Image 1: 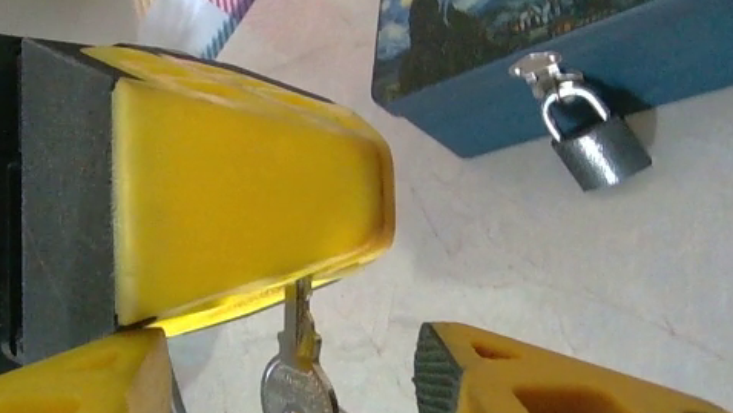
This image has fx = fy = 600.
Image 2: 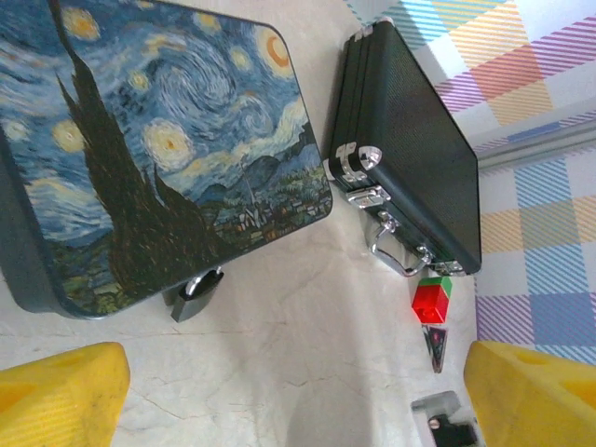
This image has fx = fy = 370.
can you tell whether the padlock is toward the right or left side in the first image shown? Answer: Right
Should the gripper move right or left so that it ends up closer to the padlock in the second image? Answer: Left
